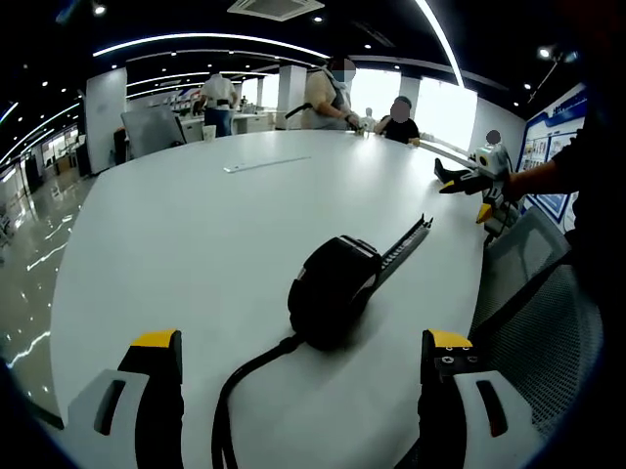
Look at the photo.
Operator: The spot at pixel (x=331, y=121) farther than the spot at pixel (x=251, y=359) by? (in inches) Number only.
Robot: 51.8
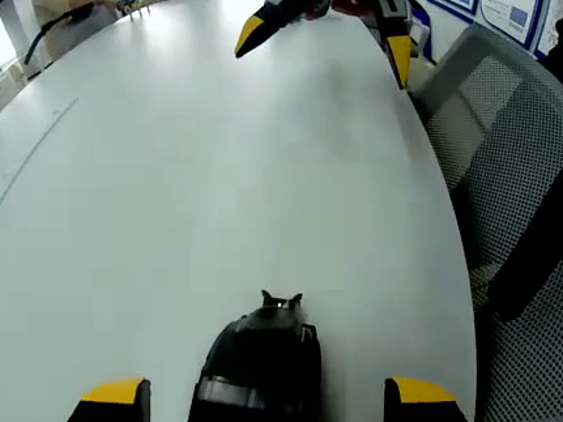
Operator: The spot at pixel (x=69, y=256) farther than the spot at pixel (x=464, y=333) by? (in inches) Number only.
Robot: 1.7
